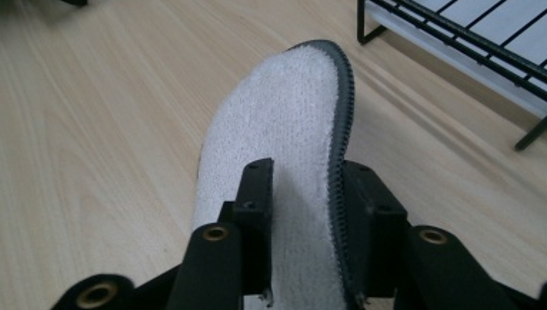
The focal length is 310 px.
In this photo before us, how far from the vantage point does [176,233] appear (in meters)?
0.16

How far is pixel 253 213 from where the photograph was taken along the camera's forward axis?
0.232ft

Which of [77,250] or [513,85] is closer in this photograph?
[513,85]

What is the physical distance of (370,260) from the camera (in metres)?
0.07

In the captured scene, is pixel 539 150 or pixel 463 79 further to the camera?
pixel 463 79

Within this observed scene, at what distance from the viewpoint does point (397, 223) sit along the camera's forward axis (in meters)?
0.07

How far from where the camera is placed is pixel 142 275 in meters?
0.15

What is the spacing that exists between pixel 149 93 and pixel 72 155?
63 millimetres

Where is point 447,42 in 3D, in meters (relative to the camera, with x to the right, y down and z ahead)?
(0.081, -0.052, 0.143)

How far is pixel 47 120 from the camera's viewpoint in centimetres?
21.8

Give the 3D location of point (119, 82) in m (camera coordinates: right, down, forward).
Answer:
(-0.111, -0.052, 0.223)

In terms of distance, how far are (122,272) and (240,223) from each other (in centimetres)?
11.7

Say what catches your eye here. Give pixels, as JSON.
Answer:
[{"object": "insole", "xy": [280, 140]}]

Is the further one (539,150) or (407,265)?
(539,150)

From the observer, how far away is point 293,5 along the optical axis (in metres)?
0.23

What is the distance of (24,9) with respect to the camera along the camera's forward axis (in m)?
0.30

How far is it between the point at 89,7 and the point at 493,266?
34.5 centimetres

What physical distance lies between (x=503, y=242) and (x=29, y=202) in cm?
25.3
